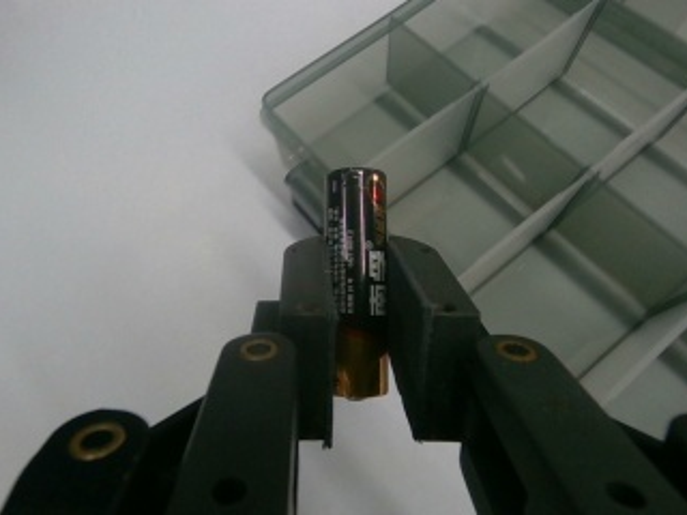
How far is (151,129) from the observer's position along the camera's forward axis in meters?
0.220

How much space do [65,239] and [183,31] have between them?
12.8 centimetres

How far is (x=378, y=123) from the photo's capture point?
0.214 m

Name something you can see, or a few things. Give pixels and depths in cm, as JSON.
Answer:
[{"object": "battery", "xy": [353, 252], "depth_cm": 10.0}]

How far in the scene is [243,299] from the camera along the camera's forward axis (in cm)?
18.5

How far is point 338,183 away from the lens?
0.352ft

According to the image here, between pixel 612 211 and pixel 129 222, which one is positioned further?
pixel 129 222

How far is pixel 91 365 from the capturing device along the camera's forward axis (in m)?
0.177

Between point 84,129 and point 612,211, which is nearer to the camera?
point 612,211

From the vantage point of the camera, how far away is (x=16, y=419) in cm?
17.0

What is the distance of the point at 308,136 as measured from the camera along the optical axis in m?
0.209

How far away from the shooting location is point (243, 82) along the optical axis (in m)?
0.228

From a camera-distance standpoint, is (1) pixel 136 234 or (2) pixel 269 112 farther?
(1) pixel 136 234

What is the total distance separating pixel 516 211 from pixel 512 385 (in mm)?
144

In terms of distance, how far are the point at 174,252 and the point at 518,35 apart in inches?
7.46

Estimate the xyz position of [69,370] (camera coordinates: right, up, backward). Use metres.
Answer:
(-0.108, -0.045, -0.177)

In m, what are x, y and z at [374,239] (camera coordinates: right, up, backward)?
(0.007, 0.004, -0.102)

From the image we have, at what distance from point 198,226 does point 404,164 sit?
3.58 inches
